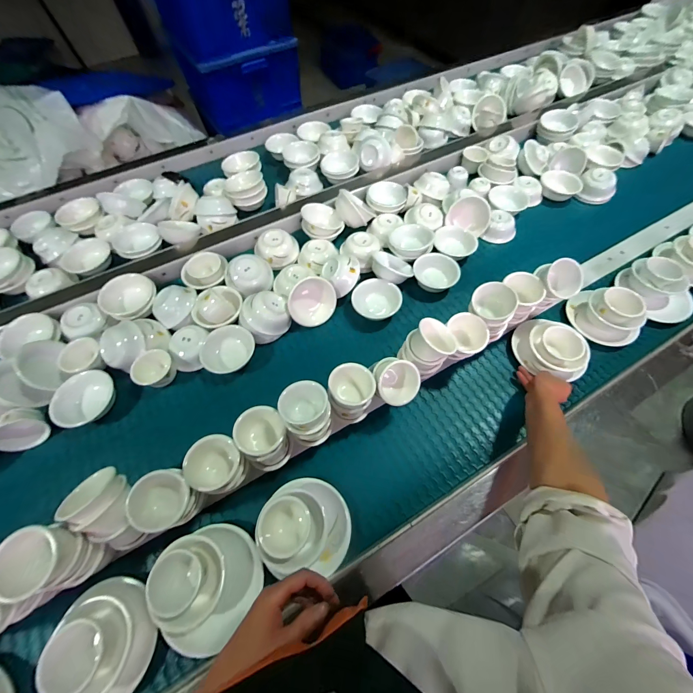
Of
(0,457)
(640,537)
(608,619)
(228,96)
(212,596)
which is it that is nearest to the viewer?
(608,619)

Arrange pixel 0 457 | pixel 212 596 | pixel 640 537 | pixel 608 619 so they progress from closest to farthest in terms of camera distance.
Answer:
pixel 608 619 < pixel 212 596 < pixel 0 457 < pixel 640 537

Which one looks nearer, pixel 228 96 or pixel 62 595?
pixel 62 595

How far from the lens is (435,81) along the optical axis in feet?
3.436

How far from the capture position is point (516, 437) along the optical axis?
573mm

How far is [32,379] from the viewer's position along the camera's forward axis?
1.888 ft

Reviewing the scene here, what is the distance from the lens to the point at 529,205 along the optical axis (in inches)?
33.02

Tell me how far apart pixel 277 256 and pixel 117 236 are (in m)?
0.424

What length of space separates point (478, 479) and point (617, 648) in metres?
0.303

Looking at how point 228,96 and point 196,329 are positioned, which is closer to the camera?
point 196,329

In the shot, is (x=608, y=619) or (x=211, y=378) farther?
(x=211, y=378)

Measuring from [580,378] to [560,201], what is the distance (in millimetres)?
570

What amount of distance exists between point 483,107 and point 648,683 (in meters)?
1.311

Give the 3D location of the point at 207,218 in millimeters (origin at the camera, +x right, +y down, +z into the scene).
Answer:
(-380, -350, 807)

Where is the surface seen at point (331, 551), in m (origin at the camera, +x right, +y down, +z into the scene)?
(-0.024, 0.329, 0.472)

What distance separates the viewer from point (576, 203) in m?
0.867

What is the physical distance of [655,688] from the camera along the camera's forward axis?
17.4cm

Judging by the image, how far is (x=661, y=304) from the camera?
0.691 meters

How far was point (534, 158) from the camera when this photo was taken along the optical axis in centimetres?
89.5

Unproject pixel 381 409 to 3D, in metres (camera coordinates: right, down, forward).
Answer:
(0.071, 0.127, 0.596)

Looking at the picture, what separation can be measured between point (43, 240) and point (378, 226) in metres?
0.881

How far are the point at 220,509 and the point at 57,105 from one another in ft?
4.601

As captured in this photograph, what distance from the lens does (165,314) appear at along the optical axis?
659 millimetres
